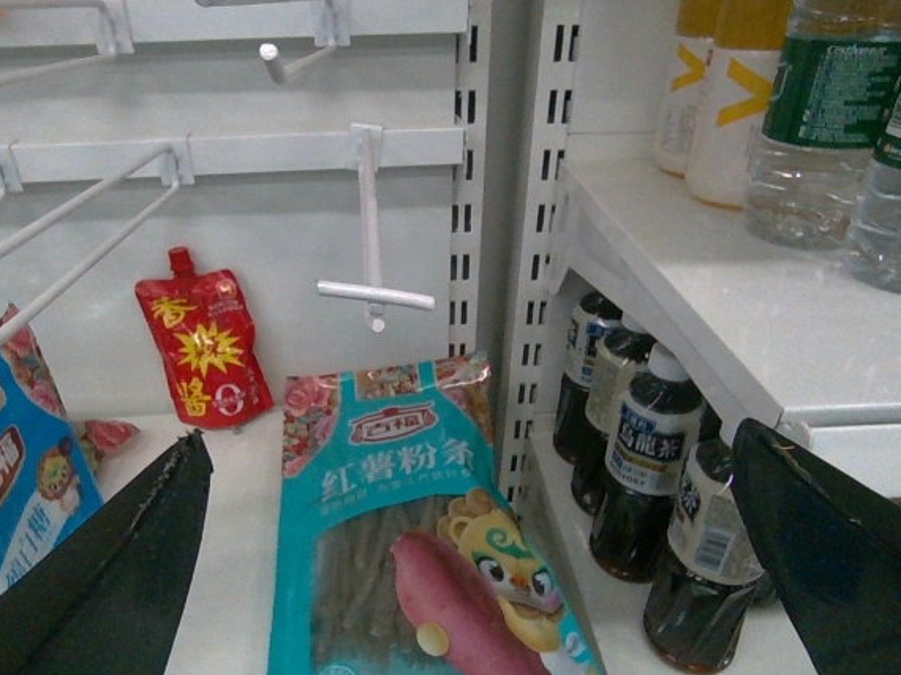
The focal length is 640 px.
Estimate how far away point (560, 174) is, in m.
0.54
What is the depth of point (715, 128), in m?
0.42
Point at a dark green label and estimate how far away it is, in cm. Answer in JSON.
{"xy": [832, 94], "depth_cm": 33.0}
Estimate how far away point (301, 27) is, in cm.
44.1
